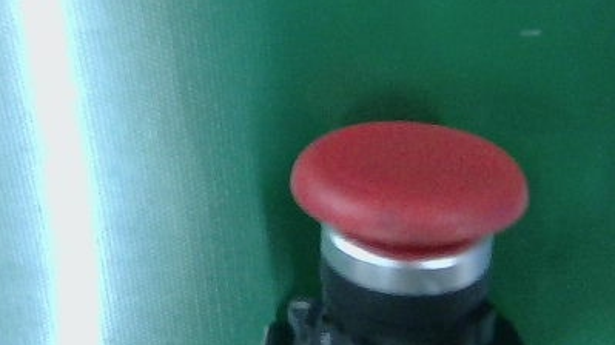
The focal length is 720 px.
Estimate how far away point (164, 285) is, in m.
0.152
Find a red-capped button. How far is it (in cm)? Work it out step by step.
Pixel: (413, 190)
Edge pixels: (292, 190), (526, 190)
Apparent size = 526 - 292 = 234 px
True size ≈ 4.1 cm
Depth = focal length * true size / apparent size = 720 * 4.1 / 234 = 12.6 cm
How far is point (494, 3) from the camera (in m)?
0.134
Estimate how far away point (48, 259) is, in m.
0.151
